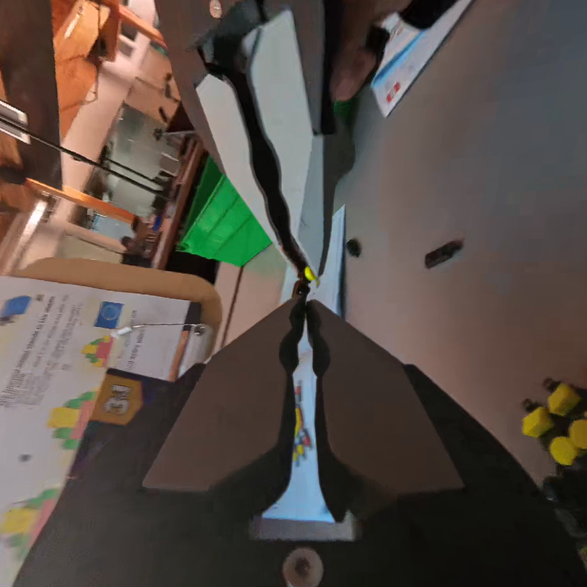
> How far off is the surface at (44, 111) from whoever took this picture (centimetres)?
502.7 centimetres.
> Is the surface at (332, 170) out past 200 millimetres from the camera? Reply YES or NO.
NO.
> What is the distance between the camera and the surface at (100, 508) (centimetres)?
5.8 centimetres.
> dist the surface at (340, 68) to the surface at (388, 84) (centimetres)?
18.5 centimetres.
